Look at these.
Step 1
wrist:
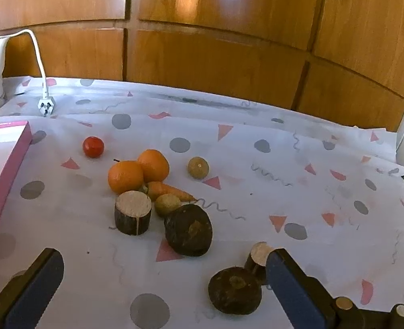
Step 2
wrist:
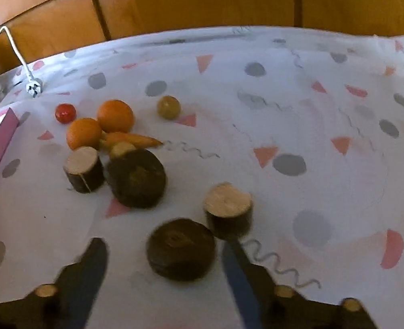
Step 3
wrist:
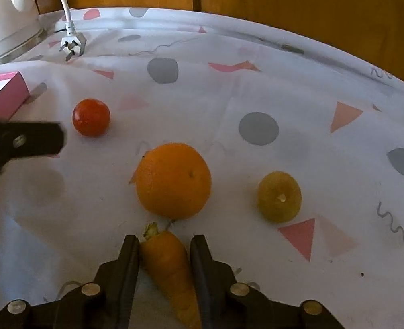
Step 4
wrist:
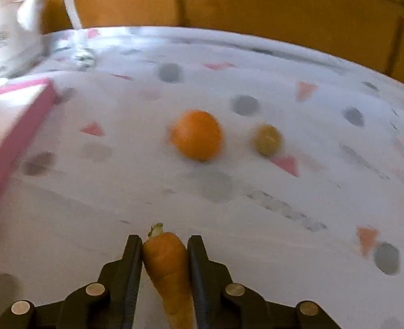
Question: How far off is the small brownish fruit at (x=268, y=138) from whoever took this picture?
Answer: roughly 200 millimeters

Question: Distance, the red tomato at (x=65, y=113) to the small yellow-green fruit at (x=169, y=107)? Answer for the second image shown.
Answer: roughly 136 millimeters

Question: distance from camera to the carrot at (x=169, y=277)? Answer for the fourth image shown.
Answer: roughly 98 millimeters

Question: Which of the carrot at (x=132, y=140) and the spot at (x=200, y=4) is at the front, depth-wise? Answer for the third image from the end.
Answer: the carrot at (x=132, y=140)

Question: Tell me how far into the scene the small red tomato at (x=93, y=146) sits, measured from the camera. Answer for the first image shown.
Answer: roughly 290 millimeters

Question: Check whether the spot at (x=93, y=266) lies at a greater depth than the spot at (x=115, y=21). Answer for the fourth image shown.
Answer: no

